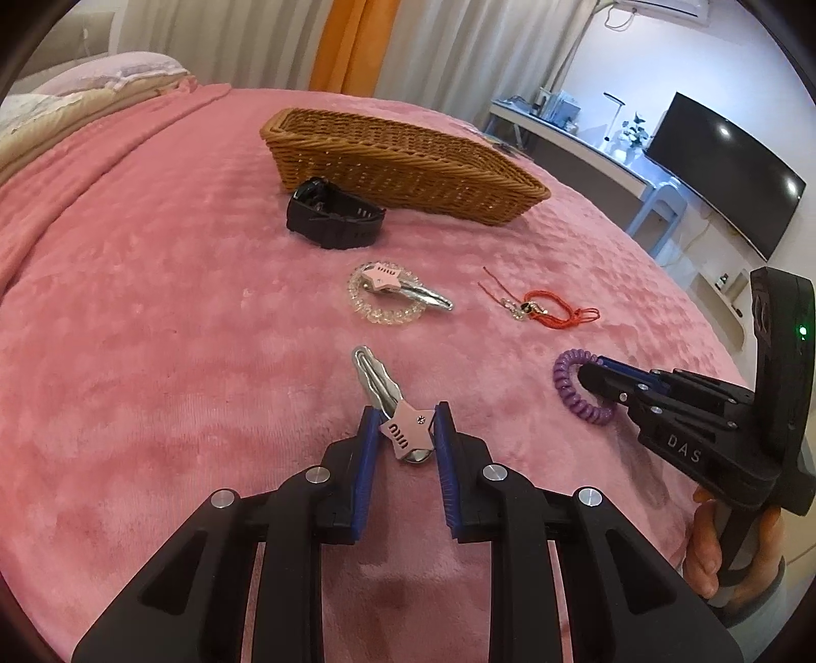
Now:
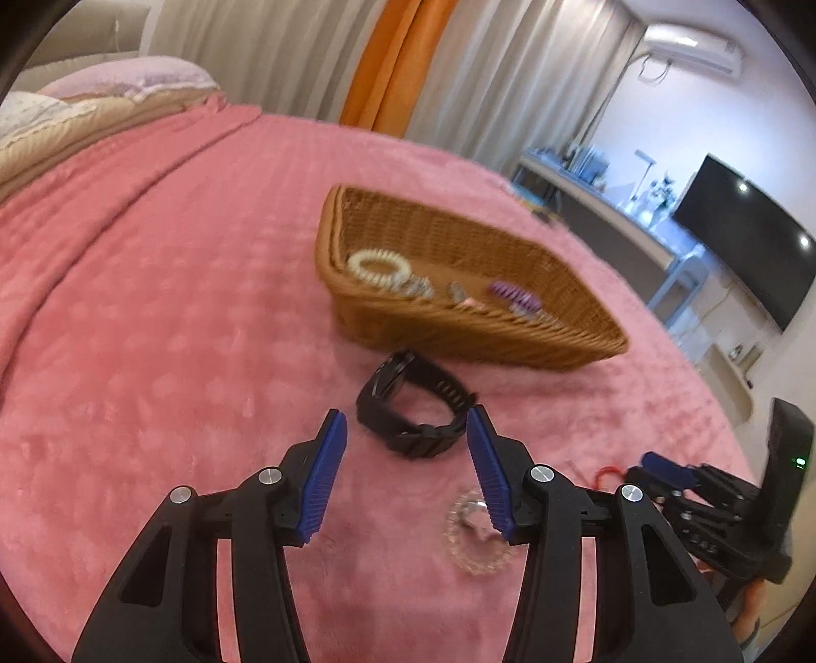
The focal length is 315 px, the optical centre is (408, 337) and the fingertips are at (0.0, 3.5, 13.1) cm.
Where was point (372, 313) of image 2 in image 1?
[300, 154]
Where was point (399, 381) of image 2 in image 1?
[322, 204]
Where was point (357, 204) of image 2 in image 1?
[305, 120]
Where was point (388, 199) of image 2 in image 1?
[329, 113]
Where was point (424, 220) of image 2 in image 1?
[363, 126]
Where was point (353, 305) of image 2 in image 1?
[284, 146]
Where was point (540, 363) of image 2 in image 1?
[462, 211]
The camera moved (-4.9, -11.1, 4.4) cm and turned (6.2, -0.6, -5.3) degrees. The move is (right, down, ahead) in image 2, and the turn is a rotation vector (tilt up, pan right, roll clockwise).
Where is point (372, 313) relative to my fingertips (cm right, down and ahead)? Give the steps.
In image 1: (300, 154)
Lens distortion: too large to triangulate
Estimated depth: about 17.5 cm
Right of the camera = (x - centre x) * depth / focal length = (372 - 408) * 17.5 / 315 = -2.0 cm
Down from the camera = (y - centre y) * depth / focal length = (313 - 337) * 17.5 / 315 = -1.3 cm
From the fingertips = (right, down, depth) - fingertips = (-2.0, -1.3, 17.5) - (0.0, 3.5, 13.1) = (-2.0, -4.8, 4.4) cm
Between the fingers? no
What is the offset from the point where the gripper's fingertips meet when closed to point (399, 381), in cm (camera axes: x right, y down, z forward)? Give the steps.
In image 1: (322, 204)
Lens distortion: too large to triangulate
Estimated depth: about 18.7 cm
Right of the camera = (x - centre x) * depth / focal length = (399 - 408) * 18.7 / 315 = -0.5 cm
Down from the camera = (y - centre y) * depth / focal length = (381 - 337) * 18.7 / 315 = 2.6 cm
From the fingertips = (right, down, depth) - fingertips = (-0.5, 2.6, 18.7) - (0.0, 3.5, 13.1) = (-0.5, -0.9, 5.6) cm
Between the fingers? no
